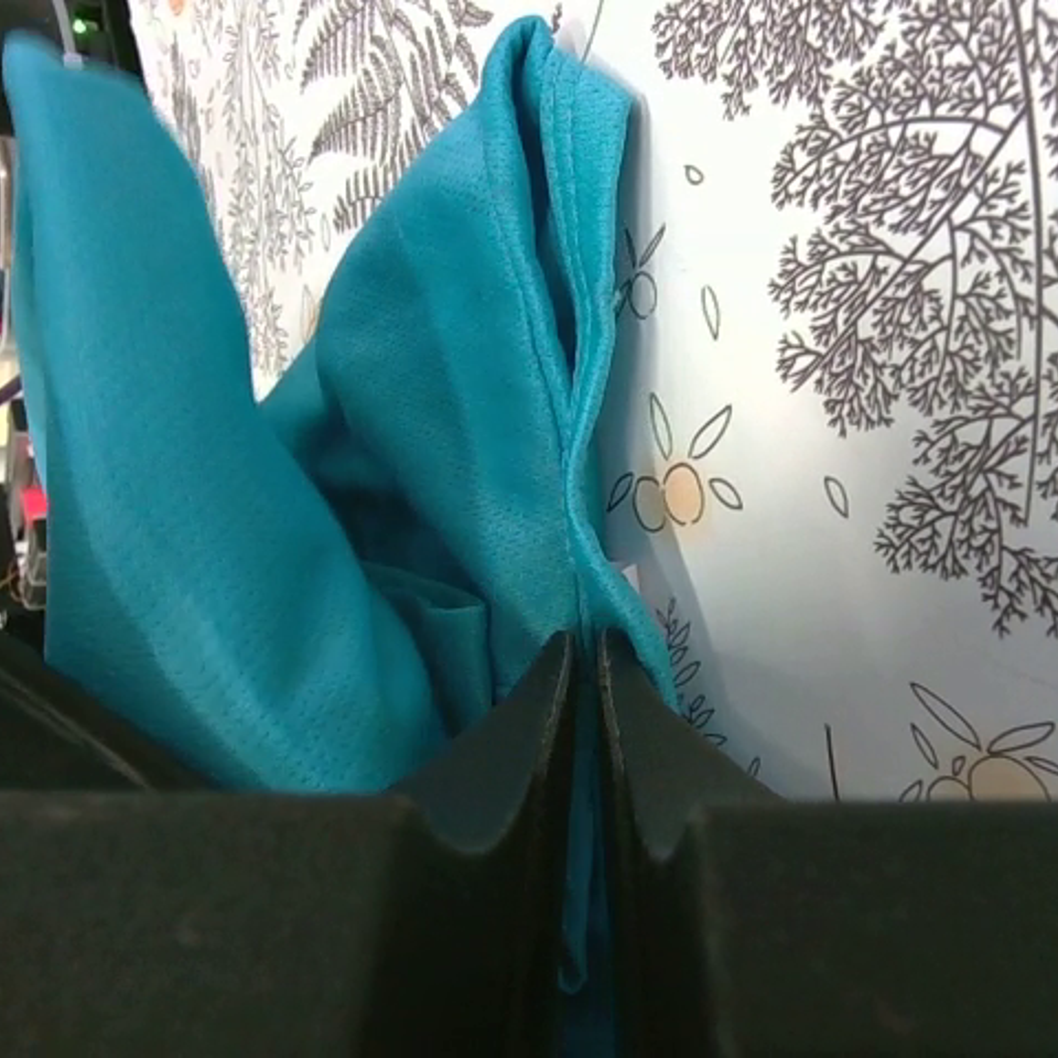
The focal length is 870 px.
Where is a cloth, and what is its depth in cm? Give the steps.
Location: (307, 583)
Endpoints: (35, 426), (604, 383)
Apparent size = √((604 − 35)² + (426 − 383)²) = 571 px
True size ≈ 7.5 cm
Distance from the camera = focal length × true size / apparent size = 870 × 7.5 / 571 = 11.4 cm
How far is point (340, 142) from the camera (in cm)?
21.0
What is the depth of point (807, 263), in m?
0.109
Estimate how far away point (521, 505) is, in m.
0.141
